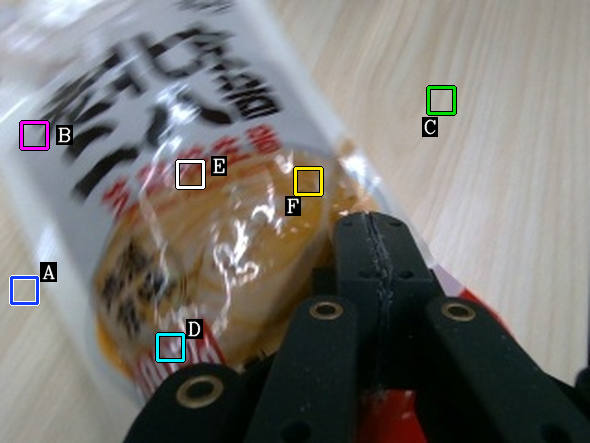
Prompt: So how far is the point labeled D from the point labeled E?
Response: 1.6 inches

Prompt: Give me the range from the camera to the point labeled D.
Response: 3.5 inches

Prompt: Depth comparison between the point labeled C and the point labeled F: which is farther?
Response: The point labeled C

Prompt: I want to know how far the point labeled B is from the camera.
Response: 4.4 inches

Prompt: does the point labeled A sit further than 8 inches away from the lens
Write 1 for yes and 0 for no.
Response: 0

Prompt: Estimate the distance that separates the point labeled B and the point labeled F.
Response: 2.9 inches

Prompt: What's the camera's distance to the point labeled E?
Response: 3.9 inches

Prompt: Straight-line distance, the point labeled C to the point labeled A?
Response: 5.4 inches

